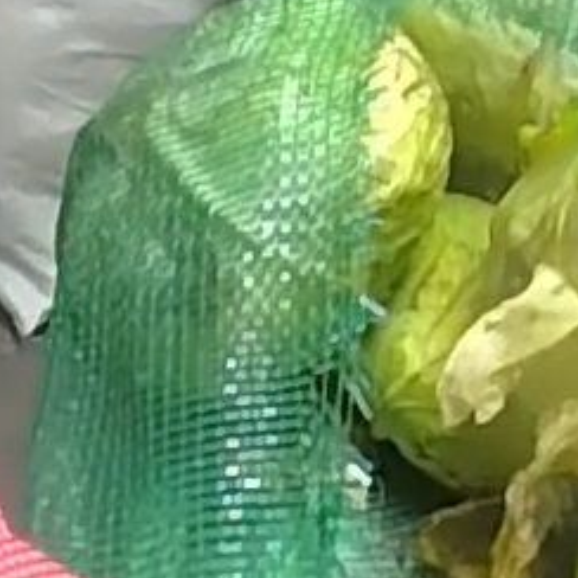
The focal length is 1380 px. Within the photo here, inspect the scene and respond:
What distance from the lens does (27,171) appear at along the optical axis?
5.440 ft

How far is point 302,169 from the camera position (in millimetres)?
523

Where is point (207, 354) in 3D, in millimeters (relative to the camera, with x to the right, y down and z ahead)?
(-30, 23, 511)

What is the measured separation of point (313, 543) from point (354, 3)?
0.231 m

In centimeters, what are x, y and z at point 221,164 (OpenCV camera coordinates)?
(-2.6, -4.8, 53.4)

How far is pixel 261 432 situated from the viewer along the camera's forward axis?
1.605 feet

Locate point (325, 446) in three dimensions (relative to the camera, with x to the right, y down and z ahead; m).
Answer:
(0.013, 0.053, 0.481)

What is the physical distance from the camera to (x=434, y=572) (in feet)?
2.029

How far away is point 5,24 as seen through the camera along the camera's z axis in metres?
1.612

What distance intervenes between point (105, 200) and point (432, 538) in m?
0.210

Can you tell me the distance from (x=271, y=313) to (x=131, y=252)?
0.073m

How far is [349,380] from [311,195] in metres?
0.078

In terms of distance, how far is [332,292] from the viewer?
49.8 cm

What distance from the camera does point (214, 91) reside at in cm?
55.3

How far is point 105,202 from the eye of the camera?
22.25 inches

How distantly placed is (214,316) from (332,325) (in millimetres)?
48

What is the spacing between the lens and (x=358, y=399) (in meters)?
0.483
